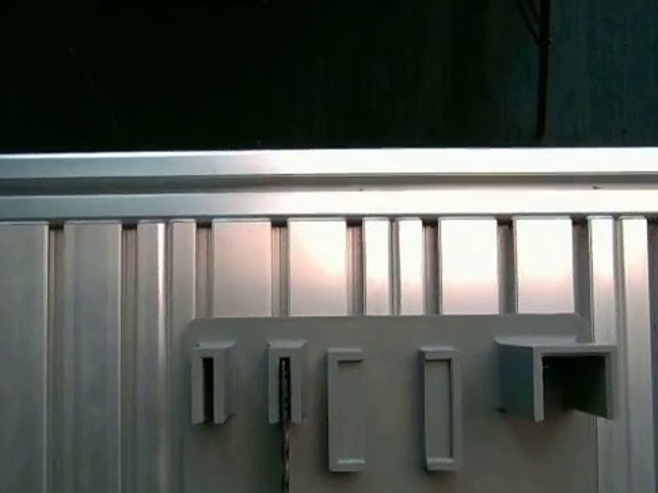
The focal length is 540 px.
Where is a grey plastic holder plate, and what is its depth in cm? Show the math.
Pixel: (400, 417)
Edges: (185, 471), (596, 466)
Size in pixels = √((596 − 185)² + (471 − 466)²) = 411 px
Real size ≈ 21.0 cm
Depth = focal length × real size ÷ size in pixels = 540 × 21.0 ÷ 411 = 27.6 cm
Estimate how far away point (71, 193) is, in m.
0.29
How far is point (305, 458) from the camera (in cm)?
27.3
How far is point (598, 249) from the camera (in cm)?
28.4
